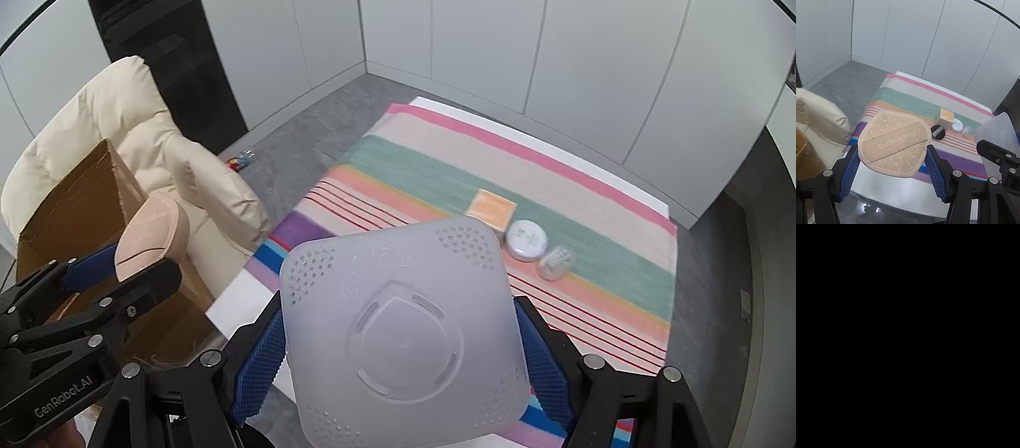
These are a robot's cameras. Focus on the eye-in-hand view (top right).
I want to know how far the tan powder puff at <894, 143> is from the camera.
[A] 53 mm [B] 113 mm
[B]

Please tell me the depth of point <859, 85> as seen from the camera.
[A] 585 mm [B] 1183 mm
[B]

Depth reading at point <982, 171>?
[A] 369 mm [B] 201 mm
[A]

Estimate the true distance between the tan powder puff at <894, 143> and point <982, 171>.
[A] 249 mm [B] 409 mm
[B]

